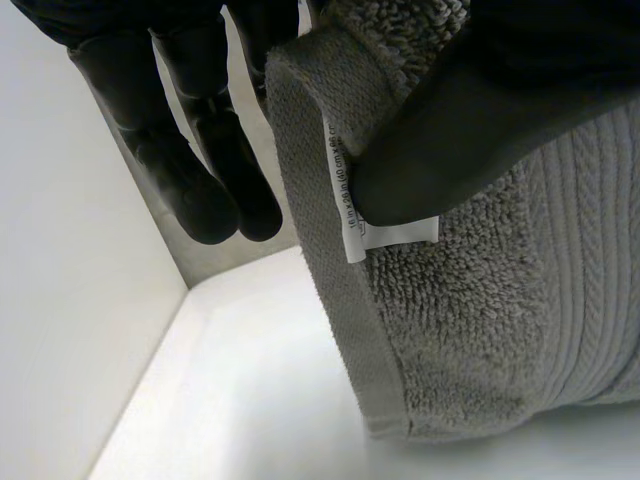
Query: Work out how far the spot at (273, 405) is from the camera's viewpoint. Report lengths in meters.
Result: 0.332 meters.
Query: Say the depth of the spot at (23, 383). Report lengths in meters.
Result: Somewhere near 0.305 meters.
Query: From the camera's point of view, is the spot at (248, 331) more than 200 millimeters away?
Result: yes
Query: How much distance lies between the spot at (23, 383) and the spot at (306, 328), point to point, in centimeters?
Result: approx 25.2 centimeters
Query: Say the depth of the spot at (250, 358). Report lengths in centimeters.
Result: Maybe 41.3 centimeters.
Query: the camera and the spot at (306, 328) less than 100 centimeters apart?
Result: yes
